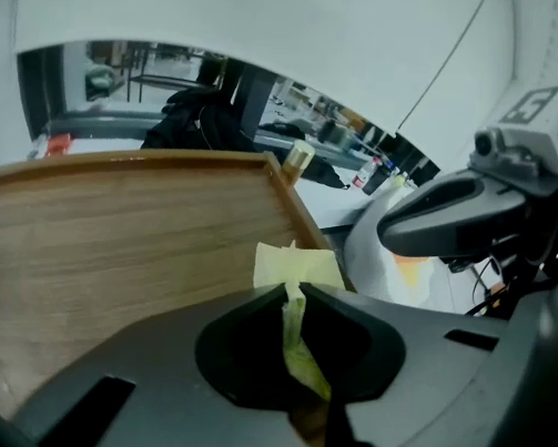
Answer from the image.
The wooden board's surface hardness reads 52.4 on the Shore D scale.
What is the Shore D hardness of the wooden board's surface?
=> The wooden board's surface hardness is 52.4 Shore D.
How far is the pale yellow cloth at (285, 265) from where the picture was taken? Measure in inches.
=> Roughly 4.9 inches
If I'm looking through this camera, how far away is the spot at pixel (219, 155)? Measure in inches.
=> Roughly 6.0 inches
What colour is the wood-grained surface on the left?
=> Brown
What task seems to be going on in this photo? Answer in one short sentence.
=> A gripper is holding up a thin piece of cloth or paper near a wooden surface.
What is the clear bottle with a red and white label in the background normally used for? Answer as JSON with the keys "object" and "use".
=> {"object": "bottle", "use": "holding a drink"}
